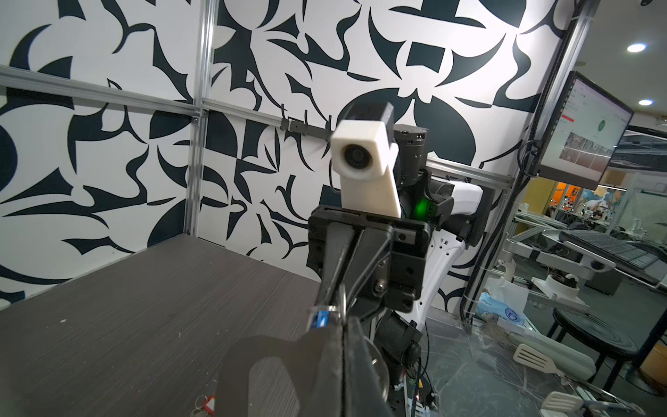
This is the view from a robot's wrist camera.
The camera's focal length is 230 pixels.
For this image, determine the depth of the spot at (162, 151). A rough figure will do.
29in
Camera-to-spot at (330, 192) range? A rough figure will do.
31in
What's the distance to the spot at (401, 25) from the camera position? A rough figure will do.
26in
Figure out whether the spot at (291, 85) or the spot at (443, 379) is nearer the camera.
The spot at (443, 379)
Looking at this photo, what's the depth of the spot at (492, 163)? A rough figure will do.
27in
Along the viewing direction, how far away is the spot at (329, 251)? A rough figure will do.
6in
